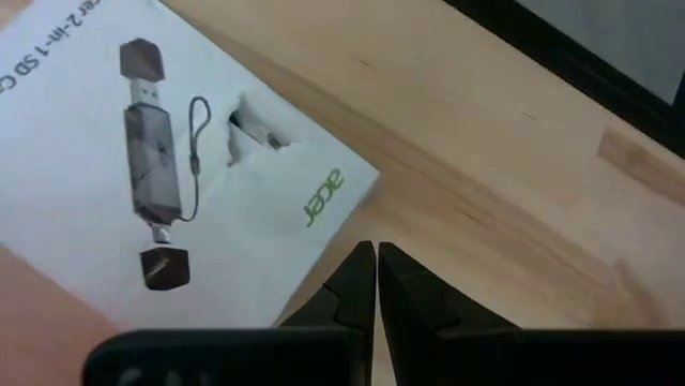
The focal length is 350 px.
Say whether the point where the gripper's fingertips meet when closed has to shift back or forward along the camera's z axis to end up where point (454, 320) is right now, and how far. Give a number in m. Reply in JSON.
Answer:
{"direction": "back", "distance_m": 0.049}

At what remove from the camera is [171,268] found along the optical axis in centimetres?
11.5

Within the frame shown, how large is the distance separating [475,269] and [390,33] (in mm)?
113

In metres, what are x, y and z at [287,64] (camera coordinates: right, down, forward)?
(-0.025, -0.057, 0.150)

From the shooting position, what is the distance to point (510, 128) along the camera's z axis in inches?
6.44

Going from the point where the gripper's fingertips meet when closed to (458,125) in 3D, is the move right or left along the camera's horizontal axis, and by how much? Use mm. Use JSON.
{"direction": "right", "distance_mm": 42}

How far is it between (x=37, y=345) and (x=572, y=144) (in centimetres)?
23.0

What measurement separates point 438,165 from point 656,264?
0.117m

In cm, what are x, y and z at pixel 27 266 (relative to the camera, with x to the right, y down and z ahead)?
(-10.0, 2.2, 10.8)

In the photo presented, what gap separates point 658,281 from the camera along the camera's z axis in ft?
0.530

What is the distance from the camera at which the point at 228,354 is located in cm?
3.5

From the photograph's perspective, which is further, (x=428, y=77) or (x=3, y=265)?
(x=428, y=77)

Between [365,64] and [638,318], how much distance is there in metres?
0.169

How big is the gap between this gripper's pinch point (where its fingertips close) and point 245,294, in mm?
47

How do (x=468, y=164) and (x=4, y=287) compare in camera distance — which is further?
(x=468, y=164)

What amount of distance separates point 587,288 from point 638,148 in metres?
0.080

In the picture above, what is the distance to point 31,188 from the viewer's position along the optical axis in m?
0.109

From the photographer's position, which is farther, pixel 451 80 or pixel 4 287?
pixel 451 80

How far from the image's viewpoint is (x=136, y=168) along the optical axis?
4.53 inches

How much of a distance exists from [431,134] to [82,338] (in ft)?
0.494

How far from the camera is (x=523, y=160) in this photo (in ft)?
0.530

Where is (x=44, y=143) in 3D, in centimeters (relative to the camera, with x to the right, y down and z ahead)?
(-9.8, -1.7, 11.1)

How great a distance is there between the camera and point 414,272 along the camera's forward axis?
0.268 feet

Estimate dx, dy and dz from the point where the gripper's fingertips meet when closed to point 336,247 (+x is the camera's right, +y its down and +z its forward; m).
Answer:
(-0.014, 0.000, 0.021)

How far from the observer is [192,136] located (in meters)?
0.122
